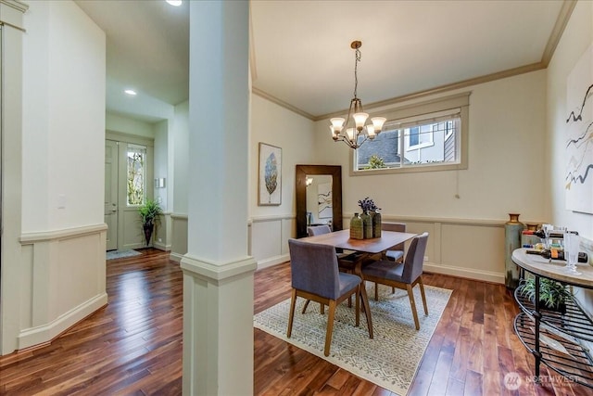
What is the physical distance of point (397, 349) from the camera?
195 centimetres

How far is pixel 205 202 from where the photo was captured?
106 cm

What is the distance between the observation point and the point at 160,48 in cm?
295

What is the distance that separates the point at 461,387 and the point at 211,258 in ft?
5.86

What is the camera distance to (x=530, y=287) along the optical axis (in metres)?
2.46

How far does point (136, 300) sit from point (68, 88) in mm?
2250

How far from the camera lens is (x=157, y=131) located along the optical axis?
5.81 metres

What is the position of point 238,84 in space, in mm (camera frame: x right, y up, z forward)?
(-252, 491, 1072)

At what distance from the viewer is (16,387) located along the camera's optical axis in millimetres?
1531

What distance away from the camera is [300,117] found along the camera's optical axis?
16.4ft

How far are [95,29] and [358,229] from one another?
11.4 ft

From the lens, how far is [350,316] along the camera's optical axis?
2506mm

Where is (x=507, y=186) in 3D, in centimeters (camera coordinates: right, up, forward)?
(291, 15, 341)

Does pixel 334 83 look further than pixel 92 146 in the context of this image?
Yes

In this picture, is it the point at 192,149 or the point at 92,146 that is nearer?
the point at 192,149

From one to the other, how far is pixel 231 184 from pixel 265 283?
2.73 metres

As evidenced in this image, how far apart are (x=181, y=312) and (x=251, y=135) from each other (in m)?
2.60

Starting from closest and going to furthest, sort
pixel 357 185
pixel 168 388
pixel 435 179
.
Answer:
pixel 168 388
pixel 435 179
pixel 357 185

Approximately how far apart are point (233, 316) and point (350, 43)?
2.98 metres

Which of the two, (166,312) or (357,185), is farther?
(357,185)

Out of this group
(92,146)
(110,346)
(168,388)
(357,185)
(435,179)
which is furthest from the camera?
(357,185)

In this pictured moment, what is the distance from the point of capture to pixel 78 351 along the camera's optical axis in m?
1.90

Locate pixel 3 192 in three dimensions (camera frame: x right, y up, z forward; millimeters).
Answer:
(-2183, 41, 1837)
